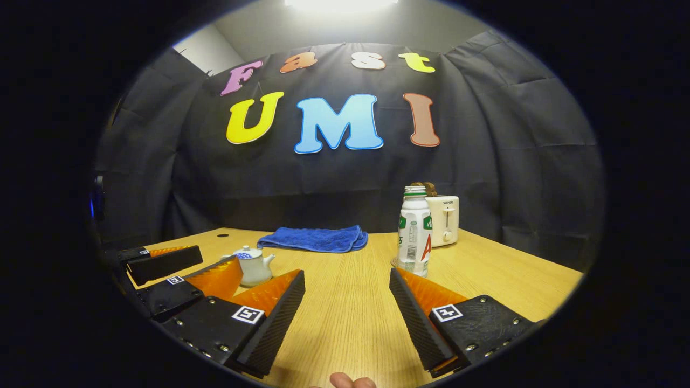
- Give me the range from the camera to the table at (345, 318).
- 17.5 centimetres
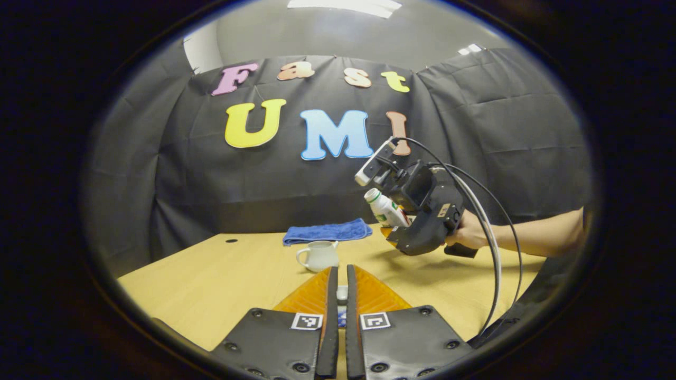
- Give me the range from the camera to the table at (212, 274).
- 29.1 centimetres
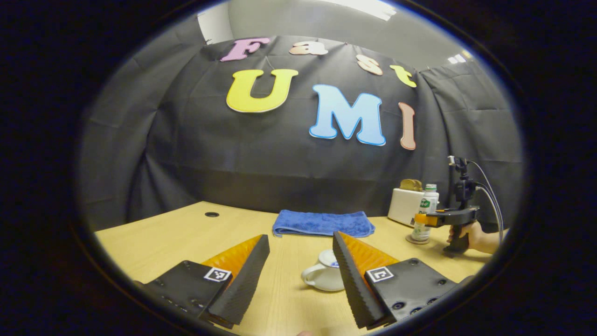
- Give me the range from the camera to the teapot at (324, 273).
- 17.5 centimetres
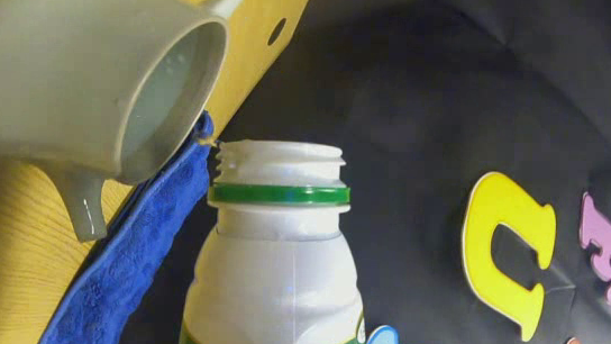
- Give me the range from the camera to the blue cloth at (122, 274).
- 29.0 centimetres
